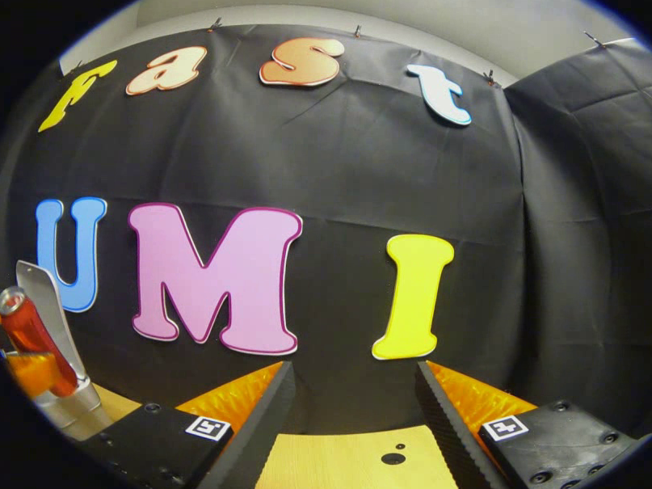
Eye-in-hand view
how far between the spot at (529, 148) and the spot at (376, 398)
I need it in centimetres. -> around 93.1 centimetres
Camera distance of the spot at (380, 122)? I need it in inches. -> around 19.4 inches
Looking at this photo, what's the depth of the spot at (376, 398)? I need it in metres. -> around 0.484 metres
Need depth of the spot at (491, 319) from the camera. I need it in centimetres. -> around 52.7 centimetres
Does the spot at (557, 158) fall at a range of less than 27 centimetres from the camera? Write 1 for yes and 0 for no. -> 0
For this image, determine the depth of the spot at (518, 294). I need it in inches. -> around 21.5 inches
